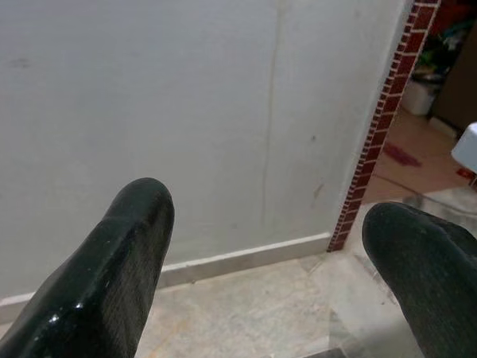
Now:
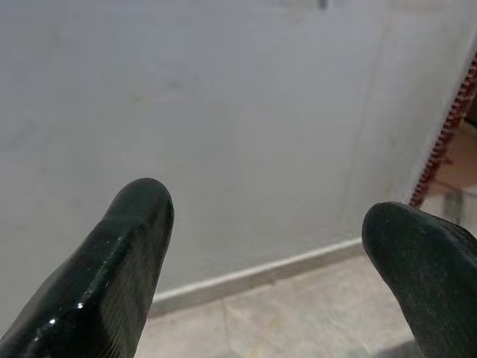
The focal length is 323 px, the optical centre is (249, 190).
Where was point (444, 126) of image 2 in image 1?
[372, 125]
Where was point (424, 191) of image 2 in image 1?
[359, 194]
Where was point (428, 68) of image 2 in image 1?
[349, 59]
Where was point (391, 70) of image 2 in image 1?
[302, 59]
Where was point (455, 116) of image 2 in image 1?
[383, 114]
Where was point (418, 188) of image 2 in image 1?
[351, 191]
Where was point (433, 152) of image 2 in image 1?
[363, 153]
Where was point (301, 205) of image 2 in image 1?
[210, 202]
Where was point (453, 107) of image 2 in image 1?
[379, 104]
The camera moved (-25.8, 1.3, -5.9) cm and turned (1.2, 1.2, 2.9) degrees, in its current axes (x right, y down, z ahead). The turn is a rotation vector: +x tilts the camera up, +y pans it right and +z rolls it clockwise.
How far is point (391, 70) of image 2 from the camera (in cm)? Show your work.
In image 1: (302, 59)
Lens distortion: small
Without the rotation = (302, 59) rotated by (-1.2, -1.2, -2.9) degrees = (288, 65)
Shift in x = 288 - 391 = -103 px
Pixels from centre = 288 - 249 = 39 px
Depth = (focal length * move right - pixels from centre * move ahead) / shift = (323 * (-25.8) - 39 * (-5.9)) / (-103) = (-8333.4 - (-230.1)) / (-103) = -8103.3 / (-103) = 78.7 cm
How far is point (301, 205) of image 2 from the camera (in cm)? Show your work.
In image 1: (210, 202)
Lens distortion: small
Without the rotation = (210, 202) rotated by (-1.2, -1.2, -2.9) degrees = (204, 211)
Shift in x = 204 - 301 = -97 px
Pixels from centre = 204 - 249 = -45 px
Depth = (focal length * move right - pixels from centre * move ahead) / shift = (323 * (-25.8) - (-45) * (-5.9)) / (-97) = (-8333.4 - 265.5) / (-97) = -8598.9 / (-97) = 88.6 cm
